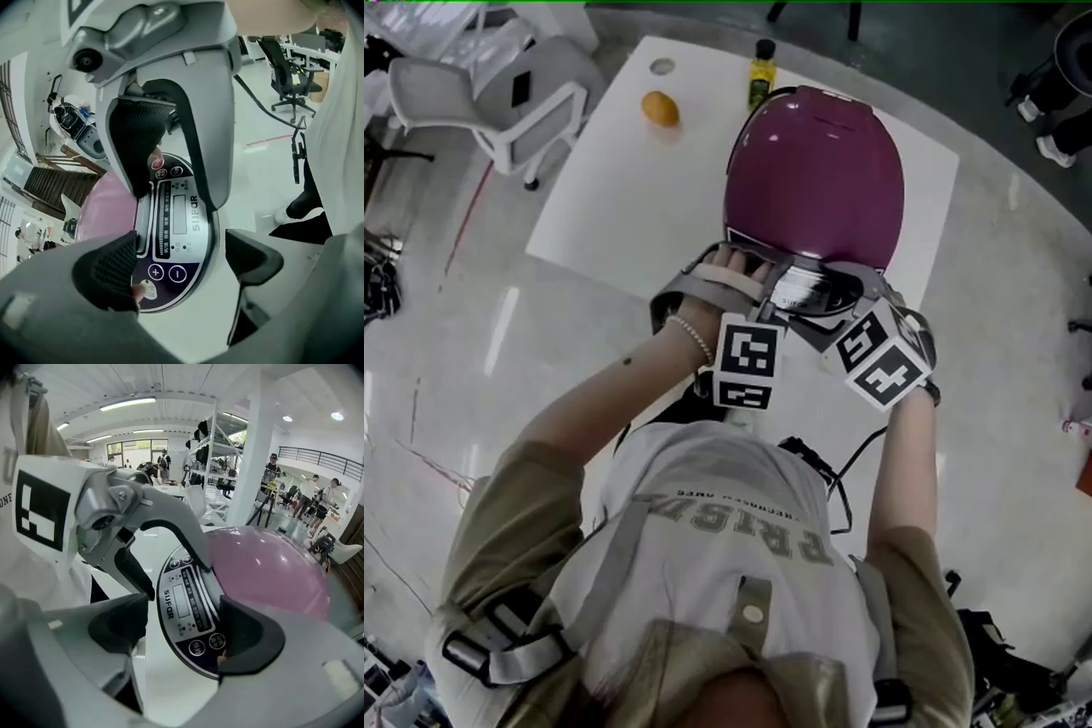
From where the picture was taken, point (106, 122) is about 9.0 centimeters away.
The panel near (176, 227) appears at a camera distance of 9.7 centimeters.
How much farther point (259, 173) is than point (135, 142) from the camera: 85.9 centimeters.
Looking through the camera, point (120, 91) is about 7.3 centimeters away.
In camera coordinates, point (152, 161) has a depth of 15.5 centimeters.
